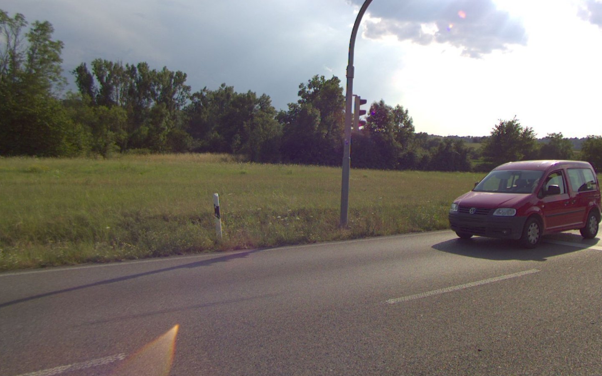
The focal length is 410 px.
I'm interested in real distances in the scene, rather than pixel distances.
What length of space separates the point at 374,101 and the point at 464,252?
52.3 m

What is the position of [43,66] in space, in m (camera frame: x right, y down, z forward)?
(-25.57, -11.67, 41.39)

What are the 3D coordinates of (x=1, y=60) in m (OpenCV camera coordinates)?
(-26.69, -11.00, 37.20)

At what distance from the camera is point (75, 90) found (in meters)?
42.5

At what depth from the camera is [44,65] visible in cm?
3990

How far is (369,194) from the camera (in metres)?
14.5

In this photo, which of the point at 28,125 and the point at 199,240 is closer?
the point at 199,240

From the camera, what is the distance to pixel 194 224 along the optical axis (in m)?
8.79

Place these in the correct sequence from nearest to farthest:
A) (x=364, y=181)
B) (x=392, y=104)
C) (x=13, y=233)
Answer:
(x=13, y=233) < (x=364, y=181) < (x=392, y=104)

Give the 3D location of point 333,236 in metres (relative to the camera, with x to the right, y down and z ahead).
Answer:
(0.75, 1.07, 9.40)

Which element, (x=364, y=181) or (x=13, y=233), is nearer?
(x=13, y=233)

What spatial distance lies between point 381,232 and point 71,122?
46.8m

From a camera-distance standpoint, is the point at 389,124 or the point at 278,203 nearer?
the point at 278,203

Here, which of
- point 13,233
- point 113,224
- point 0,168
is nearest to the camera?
point 13,233

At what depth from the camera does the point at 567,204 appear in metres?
9.04

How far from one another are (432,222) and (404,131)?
2108 inches

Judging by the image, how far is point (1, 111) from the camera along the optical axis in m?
38.1

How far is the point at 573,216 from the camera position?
30.3 feet

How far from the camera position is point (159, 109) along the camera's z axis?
58.2 metres

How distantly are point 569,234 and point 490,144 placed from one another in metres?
65.4

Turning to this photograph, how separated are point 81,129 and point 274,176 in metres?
37.0

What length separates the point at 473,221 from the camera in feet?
31.3

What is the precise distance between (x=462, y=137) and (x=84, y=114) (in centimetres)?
5195
